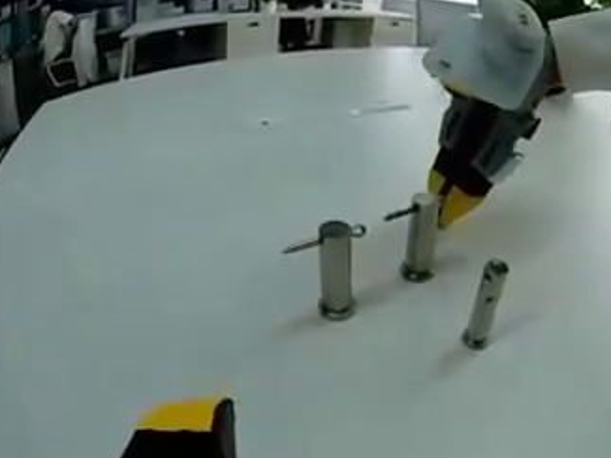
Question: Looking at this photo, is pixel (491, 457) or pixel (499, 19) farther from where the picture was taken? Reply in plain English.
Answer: Of pixel (491, 457) and pixel (499, 19), the one with the larger depth is pixel (499, 19).

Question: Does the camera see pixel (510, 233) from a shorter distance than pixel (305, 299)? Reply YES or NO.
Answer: NO

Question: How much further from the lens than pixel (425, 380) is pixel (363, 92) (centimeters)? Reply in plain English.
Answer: From the viewpoint, pixel (363, 92) is farther than pixel (425, 380) by approximately 51.2 cm.

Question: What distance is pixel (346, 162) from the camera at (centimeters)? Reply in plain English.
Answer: The distance between the camera and pixel (346, 162) comes out to 46.3 cm.

